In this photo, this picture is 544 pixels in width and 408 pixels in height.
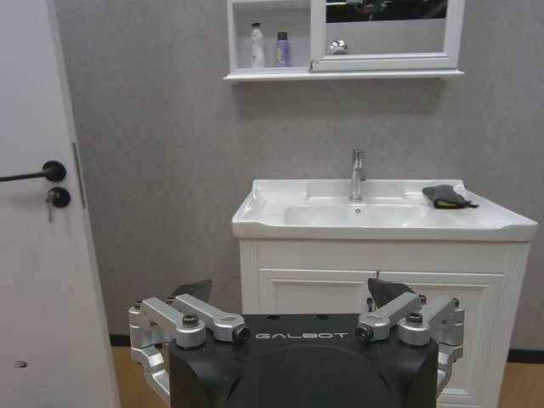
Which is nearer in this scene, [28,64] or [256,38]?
[28,64]

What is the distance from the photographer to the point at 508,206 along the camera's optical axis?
1.277 meters

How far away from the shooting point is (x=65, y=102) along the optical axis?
2.551 ft

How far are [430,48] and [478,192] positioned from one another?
1.879 feet

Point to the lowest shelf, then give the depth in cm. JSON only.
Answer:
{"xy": [289, 75], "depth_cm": 110.8}

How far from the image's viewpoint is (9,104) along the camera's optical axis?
0.766 m

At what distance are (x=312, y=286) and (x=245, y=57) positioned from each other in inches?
33.30

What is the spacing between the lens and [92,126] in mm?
1338

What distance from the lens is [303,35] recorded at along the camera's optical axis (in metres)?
1.193

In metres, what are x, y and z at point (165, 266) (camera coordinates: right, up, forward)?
(-0.476, -0.252, 1.473)

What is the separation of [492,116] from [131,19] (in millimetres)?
1369

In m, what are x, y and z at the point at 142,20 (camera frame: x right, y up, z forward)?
(-0.481, 0.692, 1.218)

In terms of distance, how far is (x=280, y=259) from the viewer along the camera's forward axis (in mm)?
931

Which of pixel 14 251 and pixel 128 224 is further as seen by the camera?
pixel 128 224

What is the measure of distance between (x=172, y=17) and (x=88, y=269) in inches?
36.43

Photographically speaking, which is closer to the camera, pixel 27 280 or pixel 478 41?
pixel 27 280

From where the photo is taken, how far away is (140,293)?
4.929 feet

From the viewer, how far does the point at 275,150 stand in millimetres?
1300
